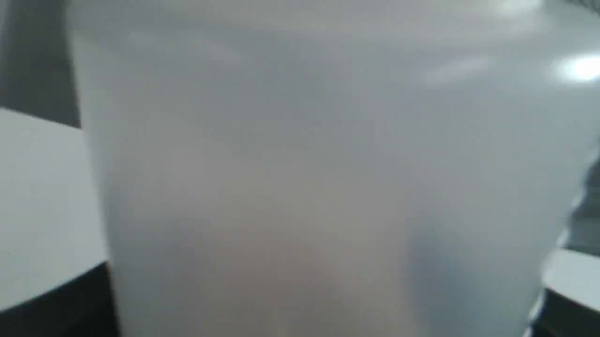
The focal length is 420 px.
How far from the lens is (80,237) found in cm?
32.0

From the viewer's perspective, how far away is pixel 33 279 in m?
0.284

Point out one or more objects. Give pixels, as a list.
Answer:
- translucent bottle [304,163]

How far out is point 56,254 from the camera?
304 millimetres

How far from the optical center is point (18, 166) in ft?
1.127

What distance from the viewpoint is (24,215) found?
0.315 metres

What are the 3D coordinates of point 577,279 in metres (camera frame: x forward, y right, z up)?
(0.486, 0.318, -0.140)

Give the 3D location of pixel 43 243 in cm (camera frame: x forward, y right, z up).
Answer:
(30.6, -18.7, -6.2)

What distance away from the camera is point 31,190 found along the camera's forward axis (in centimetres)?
33.2

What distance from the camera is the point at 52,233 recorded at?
314mm

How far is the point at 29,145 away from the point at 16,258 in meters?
0.112

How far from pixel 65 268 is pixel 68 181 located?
0.084 meters

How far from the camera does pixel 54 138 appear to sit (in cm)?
37.6
